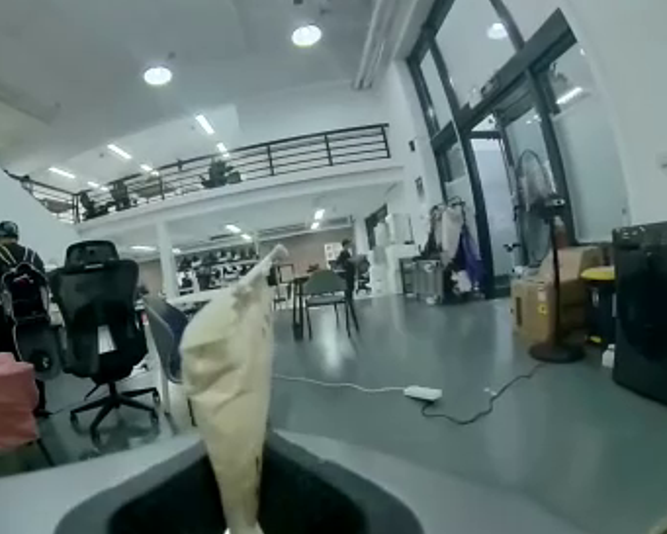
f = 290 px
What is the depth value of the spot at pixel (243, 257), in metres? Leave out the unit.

6.036

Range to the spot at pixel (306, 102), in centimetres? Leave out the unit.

609.3

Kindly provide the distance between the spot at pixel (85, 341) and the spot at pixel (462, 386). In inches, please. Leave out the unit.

87.3

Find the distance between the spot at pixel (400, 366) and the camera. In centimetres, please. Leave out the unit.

216.9

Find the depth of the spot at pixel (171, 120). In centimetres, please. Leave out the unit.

582.0

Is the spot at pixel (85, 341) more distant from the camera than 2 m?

No.

